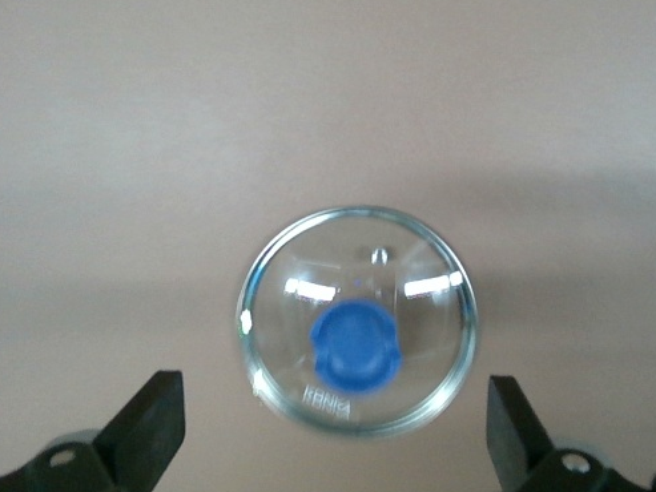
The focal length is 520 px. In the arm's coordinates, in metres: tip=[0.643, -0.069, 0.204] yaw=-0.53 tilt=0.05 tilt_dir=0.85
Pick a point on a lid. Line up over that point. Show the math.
Lid: pixel (357, 310)
Going straight down, the gripper lands at: (352, 282)
Error right in the image ≈ 0.005 m
Error up in the image ≈ -0.008 m
Image right, in the arm's axes = (cos(yaw), sin(yaw)) = (cos(-0.53), sin(-0.53)) = (0.863, -0.506)
Image up, in the arm's axes = (-sin(yaw), cos(yaw)) = (0.506, 0.863)
Move = error right × image right + error up × image up = 0.005 × (0.863, -0.506) + (-0.008) × (0.506, 0.863) = (0.000, -0.009) m
New position = tip + move = (0.643, -0.069) + (0.000, -0.009) = (0.643, -0.078) m
Distance to move = √(0.000² + (-0.009)²) = 0.009 m
Lined up already (within 0.02 m)? 0.009 < 0.02, so yes
